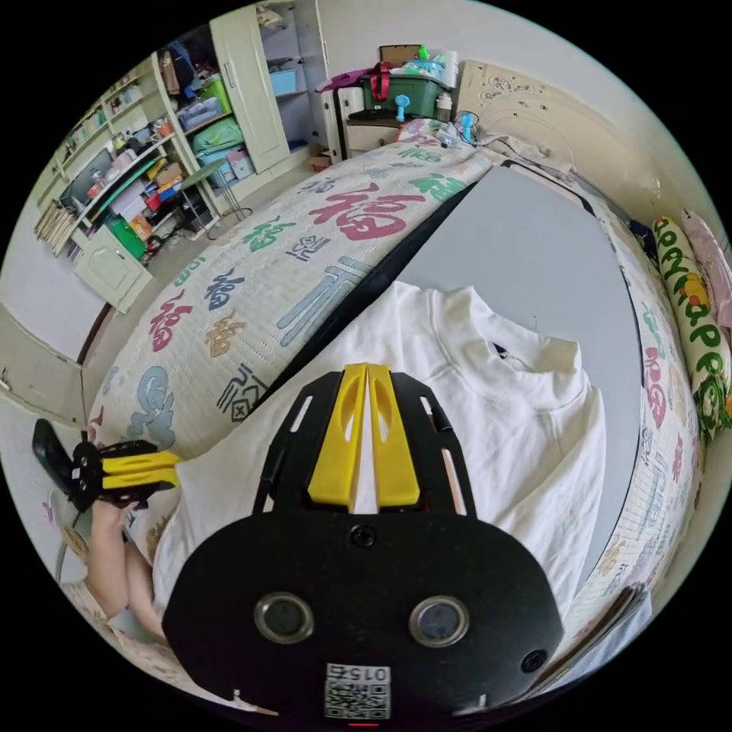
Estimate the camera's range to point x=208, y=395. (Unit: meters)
Roughly 0.29 meters.

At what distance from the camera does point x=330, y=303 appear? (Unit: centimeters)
Roughly 32 centimeters.

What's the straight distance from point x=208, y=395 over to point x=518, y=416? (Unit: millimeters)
Roughly 440 millimeters.

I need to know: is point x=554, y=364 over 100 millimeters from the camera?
Yes.

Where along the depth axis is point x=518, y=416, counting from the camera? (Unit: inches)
Roughly 9 inches.

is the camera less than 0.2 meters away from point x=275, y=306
No.

